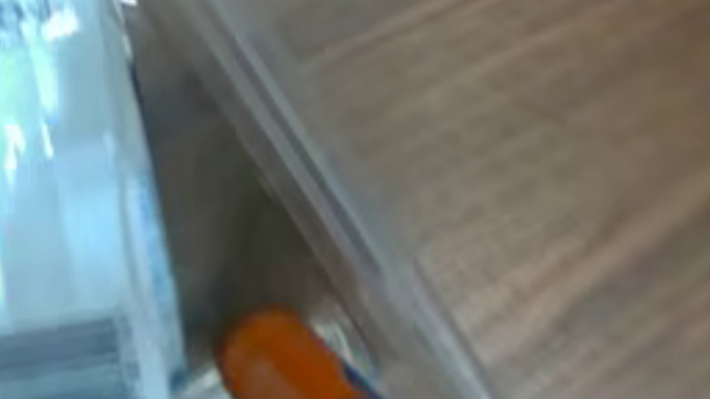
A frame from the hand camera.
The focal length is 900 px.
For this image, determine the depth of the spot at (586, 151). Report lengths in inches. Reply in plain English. The range from the camera to the spot at (586, 151) is 10.1 inches.
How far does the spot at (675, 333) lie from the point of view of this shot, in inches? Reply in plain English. The spot at (675, 333) has a depth from the camera of 10.7 inches.
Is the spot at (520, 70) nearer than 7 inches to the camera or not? No
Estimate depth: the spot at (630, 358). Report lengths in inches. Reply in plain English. The distance between the lens and the spot at (630, 358) is 10.6 inches.
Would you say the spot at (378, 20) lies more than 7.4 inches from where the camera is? Yes
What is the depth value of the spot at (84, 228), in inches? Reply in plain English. The estimated depth of the spot at (84, 228) from the camera is 5.9 inches.
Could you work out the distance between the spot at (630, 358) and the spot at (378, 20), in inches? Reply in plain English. The segment joining the spot at (630, 358) and the spot at (378, 20) has a length of 4.8 inches.
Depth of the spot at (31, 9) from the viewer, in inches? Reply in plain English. Seen from the camera, the spot at (31, 9) lies at a depth of 5.6 inches.
